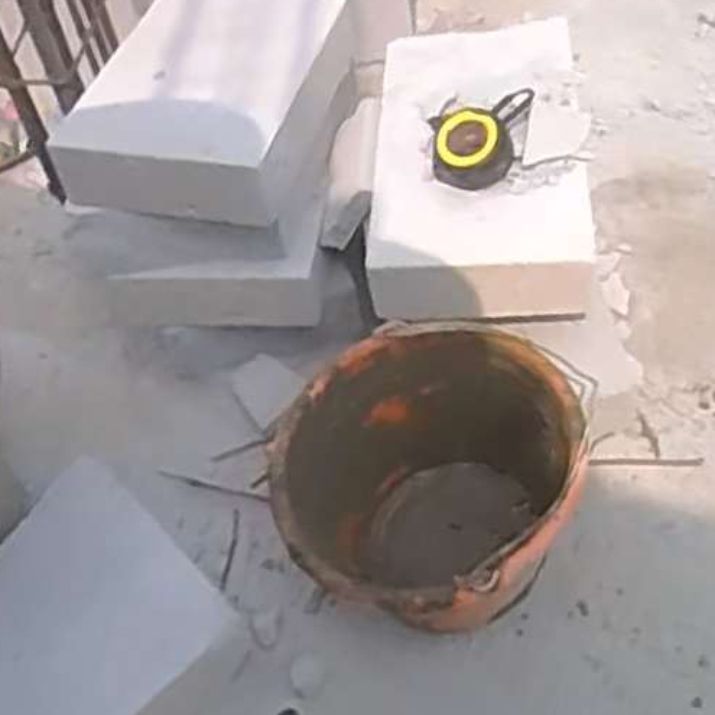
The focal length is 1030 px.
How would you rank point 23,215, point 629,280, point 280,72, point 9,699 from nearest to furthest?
point 9,699 < point 280,72 < point 629,280 < point 23,215

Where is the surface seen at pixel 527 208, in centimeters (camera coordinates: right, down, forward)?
(15.5, -13.5, 92.0)

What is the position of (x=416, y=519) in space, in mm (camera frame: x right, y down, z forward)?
(57, 141, 974)

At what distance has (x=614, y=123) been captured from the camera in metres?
1.256

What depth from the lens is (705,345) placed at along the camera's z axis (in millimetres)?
1044

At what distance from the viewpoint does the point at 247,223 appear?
3.111ft

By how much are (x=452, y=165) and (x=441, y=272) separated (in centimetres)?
9.7

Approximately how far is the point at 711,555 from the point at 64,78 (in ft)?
2.513

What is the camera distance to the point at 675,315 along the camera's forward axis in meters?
1.073

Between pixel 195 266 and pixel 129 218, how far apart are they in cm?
7.7

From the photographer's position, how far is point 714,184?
3.871ft

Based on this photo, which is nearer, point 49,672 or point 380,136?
point 49,672

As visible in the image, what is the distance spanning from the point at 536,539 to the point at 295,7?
56.2cm

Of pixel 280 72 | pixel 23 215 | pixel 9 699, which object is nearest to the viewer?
pixel 9 699

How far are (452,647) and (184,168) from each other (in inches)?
18.26

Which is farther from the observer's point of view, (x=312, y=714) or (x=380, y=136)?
(x=380, y=136)

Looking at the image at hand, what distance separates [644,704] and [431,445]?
276 millimetres

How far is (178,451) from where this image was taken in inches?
41.77

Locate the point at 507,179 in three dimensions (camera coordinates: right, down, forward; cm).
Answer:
(13.8, -16.3, 92.9)

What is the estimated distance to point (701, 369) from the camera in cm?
103.2

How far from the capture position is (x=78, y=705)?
2.805 ft

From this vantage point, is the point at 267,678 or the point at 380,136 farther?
the point at 380,136

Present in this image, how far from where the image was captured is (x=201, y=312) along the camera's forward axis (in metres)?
1.037
